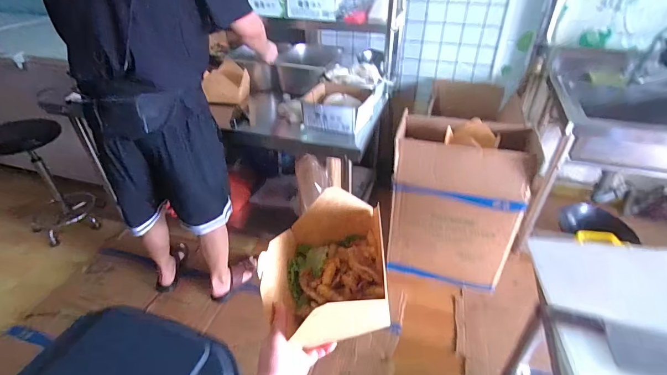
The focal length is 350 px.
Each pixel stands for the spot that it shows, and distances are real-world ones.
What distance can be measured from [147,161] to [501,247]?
1.326 meters

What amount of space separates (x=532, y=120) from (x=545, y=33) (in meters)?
0.430

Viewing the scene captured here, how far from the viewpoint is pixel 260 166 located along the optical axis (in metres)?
1.818

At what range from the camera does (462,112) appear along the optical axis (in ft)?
6.856

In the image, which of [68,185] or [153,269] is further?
[68,185]

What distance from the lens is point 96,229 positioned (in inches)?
78.11

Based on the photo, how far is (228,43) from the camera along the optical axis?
1789 millimetres

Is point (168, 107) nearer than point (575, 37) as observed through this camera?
Yes

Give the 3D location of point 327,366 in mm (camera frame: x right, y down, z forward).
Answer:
(-22, 686, 1351)

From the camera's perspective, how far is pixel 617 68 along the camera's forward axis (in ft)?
5.554

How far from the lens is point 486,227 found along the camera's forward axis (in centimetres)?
139.0

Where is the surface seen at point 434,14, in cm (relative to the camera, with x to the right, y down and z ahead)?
(53.4, -91.7, 186.3)

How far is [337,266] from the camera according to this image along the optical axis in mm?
568

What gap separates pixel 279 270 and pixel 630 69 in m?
1.984

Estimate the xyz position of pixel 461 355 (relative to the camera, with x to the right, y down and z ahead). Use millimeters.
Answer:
(505, 662, 1388)

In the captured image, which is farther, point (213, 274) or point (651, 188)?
point (651, 188)

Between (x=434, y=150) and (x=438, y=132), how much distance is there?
213 millimetres

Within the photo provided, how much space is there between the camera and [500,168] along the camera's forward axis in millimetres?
1288

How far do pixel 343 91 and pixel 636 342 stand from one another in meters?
1.086

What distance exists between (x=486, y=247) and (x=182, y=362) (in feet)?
3.824

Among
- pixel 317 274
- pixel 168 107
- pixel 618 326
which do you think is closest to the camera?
pixel 317 274

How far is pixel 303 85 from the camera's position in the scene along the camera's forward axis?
1.662 metres

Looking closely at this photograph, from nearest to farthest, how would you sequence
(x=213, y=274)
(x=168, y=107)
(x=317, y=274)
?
1. (x=317, y=274)
2. (x=168, y=107)
3. (x=213, y=274)
